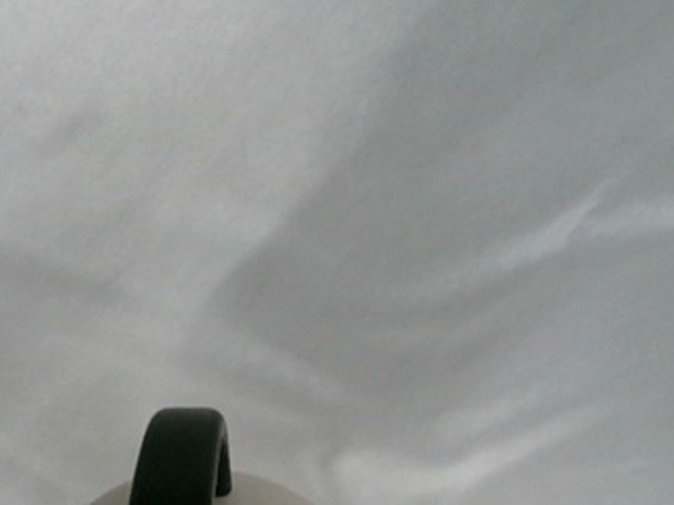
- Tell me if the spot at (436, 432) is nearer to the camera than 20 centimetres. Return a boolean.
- False
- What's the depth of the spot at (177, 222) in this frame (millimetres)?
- 261 millimetres.
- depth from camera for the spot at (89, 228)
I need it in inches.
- 10.0 inches.
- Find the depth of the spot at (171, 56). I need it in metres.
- 0.242 metres.
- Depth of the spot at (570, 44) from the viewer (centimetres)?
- 26.8 centimetres.
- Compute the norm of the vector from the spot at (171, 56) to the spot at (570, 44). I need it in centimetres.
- 12.6 centimetres.
